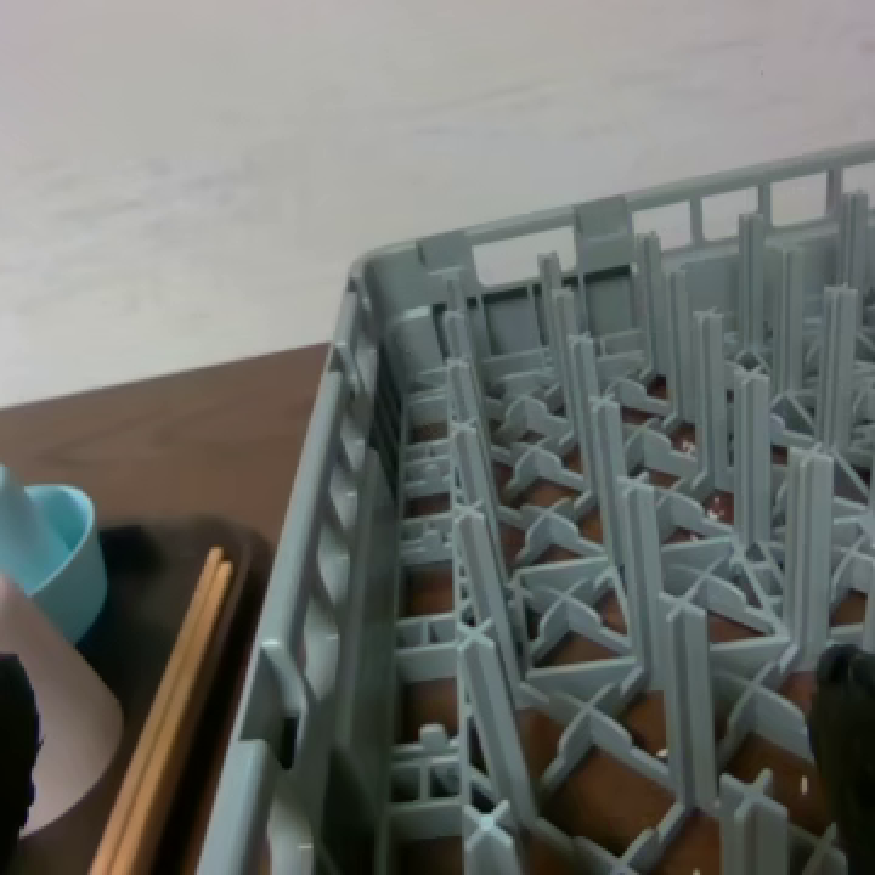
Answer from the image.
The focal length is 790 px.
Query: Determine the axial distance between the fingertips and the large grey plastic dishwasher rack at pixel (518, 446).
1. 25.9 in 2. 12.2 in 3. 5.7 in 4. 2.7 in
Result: 2
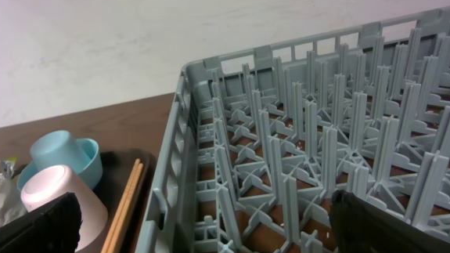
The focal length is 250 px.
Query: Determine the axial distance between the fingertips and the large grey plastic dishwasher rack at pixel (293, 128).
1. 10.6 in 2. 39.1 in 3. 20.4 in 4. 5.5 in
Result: 1
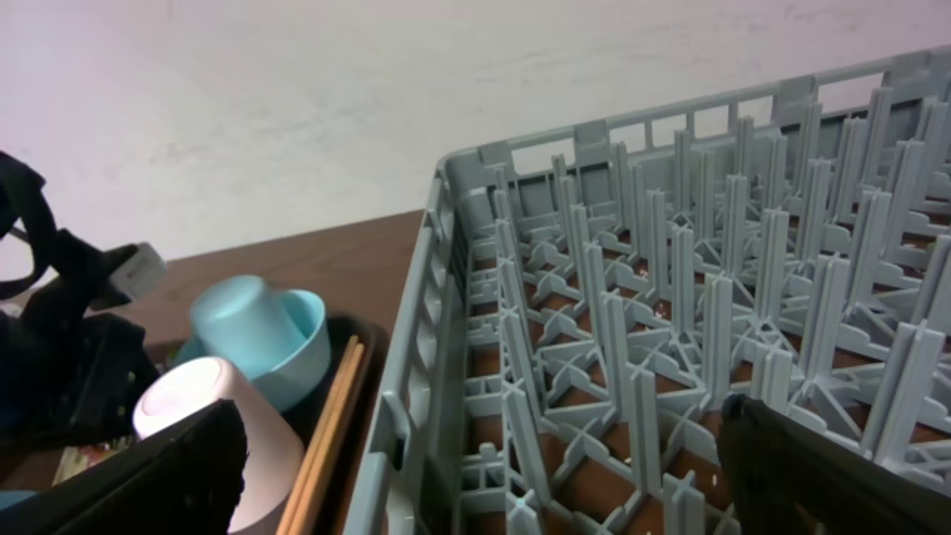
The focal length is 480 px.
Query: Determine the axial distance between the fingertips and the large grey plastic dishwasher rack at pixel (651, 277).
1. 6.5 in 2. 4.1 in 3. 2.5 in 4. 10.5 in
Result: 4
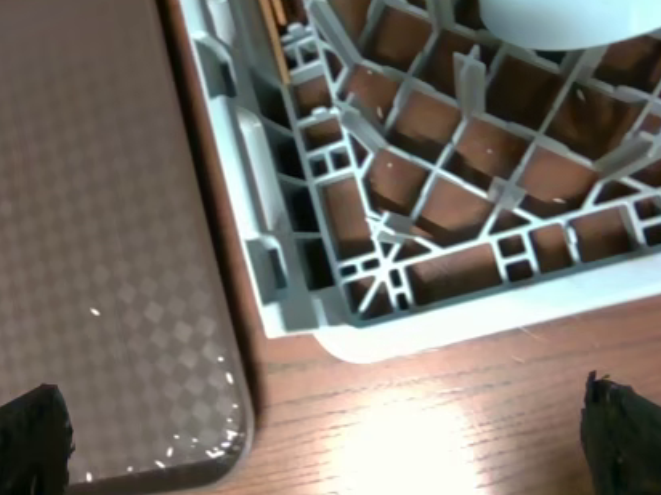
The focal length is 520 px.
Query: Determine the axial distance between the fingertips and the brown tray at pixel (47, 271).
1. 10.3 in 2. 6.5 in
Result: 1
